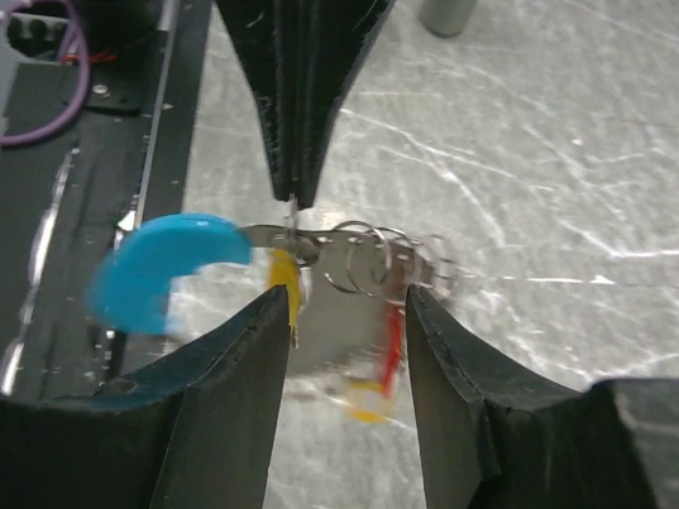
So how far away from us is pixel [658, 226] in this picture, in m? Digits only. 0.544
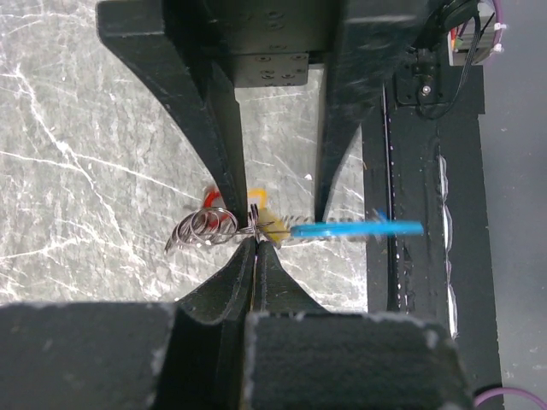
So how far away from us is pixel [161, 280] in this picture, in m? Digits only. 0.460
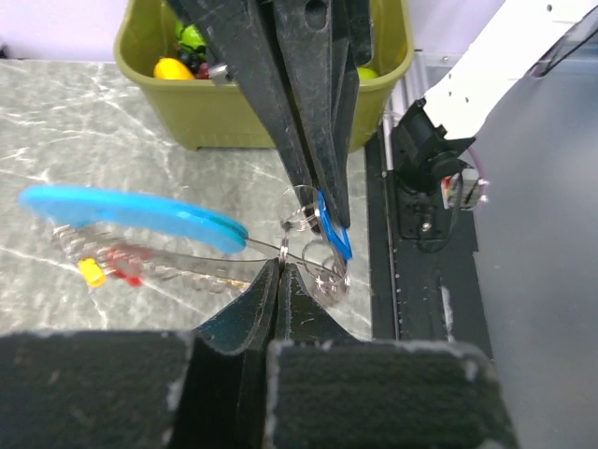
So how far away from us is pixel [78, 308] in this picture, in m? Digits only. 0.486
